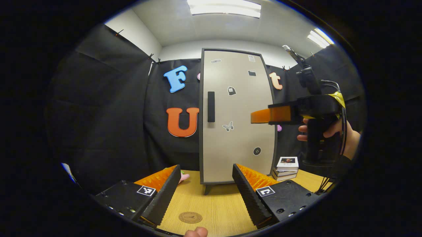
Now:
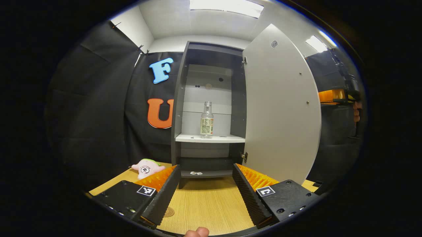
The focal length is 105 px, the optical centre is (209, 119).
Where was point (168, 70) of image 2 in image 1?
[183, 78]
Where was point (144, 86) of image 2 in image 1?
[161, 95]
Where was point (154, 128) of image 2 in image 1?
[175, 137]
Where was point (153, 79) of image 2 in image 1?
[170, 88]
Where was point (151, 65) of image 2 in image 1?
[165, 74]
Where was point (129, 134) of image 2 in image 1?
[149, 143]
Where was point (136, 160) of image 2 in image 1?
[157, 169]
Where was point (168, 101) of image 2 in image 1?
[188, 110]
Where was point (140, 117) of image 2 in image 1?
[160, 127]
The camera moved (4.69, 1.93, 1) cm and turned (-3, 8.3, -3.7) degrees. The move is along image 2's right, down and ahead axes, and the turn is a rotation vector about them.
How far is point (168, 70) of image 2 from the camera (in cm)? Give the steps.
In image 1: (183, 78)
Lens distortion: too large to triangulate
Depth by eye ~ 90.2 cm
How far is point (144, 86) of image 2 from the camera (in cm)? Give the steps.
In image 1: (161, 95)
Lens distortion: too large to triangulate
Depth by eye ~ 82.7 cm
